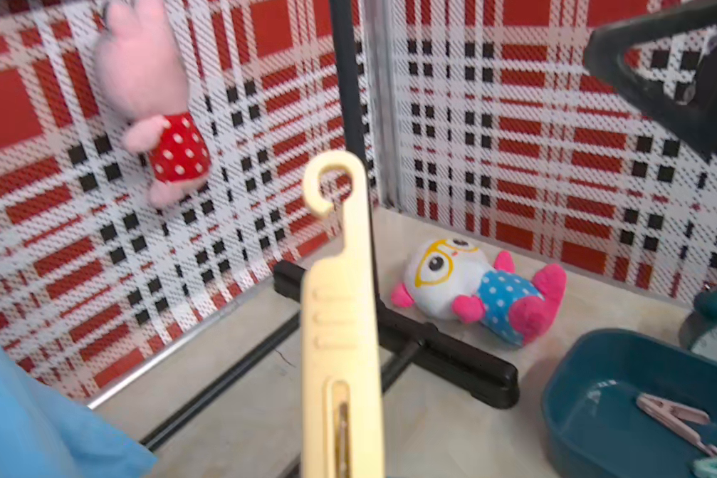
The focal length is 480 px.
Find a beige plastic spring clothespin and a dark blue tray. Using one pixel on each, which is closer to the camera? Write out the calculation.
Beige plastic spring clothespin: at (341, 373), depth ≈ 8.2 cm
Dark blue tray: at (611, 367), depth ≈ 51.8 cm
Depths: 8.2 < 51.8
Answer: beige plastic spring clothespin
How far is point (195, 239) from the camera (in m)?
0.714
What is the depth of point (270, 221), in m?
0.808
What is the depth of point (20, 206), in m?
0.531
